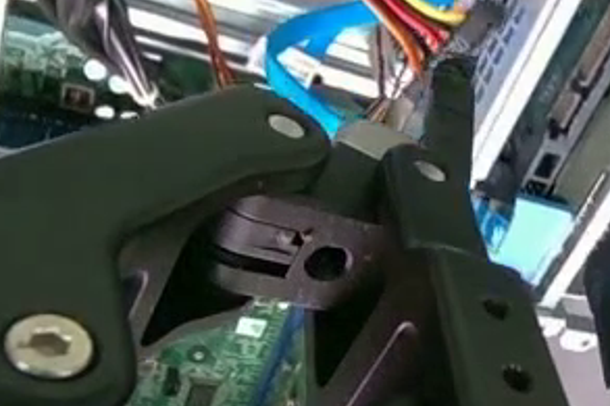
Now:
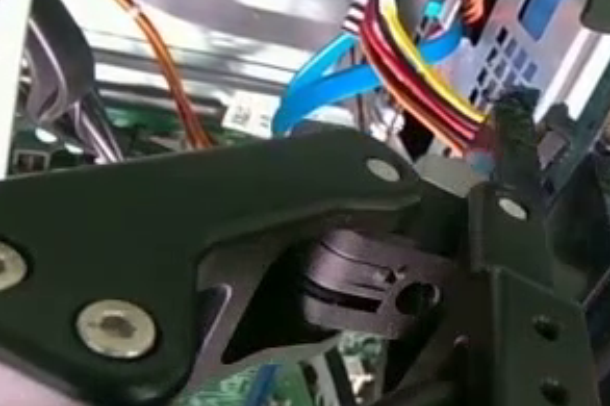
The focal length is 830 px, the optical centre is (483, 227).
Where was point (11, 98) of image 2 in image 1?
out of view
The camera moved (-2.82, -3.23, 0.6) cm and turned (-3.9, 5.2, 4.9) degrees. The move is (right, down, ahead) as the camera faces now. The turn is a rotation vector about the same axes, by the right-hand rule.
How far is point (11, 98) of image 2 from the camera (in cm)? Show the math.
In image 1: out of view, so can't triangulate
Estimated depth: about 13.2 cm
